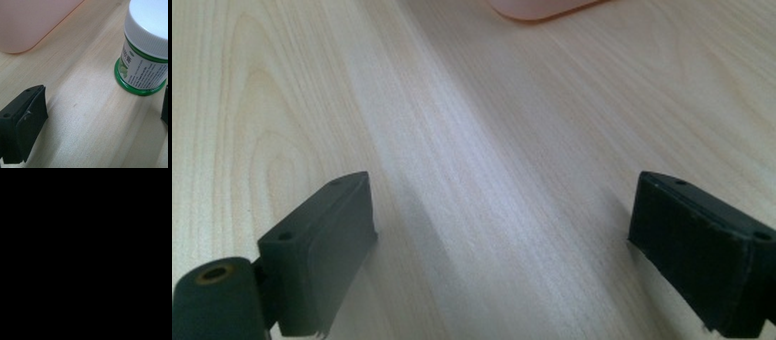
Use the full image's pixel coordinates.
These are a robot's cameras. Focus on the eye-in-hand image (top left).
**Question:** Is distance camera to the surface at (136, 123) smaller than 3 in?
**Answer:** No

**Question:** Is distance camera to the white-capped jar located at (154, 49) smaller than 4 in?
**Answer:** Yes

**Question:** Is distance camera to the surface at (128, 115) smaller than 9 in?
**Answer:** Yes

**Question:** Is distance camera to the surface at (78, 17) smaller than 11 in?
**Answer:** Yes

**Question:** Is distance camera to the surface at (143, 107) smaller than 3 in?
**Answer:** No

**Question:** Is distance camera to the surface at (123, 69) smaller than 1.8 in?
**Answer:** No

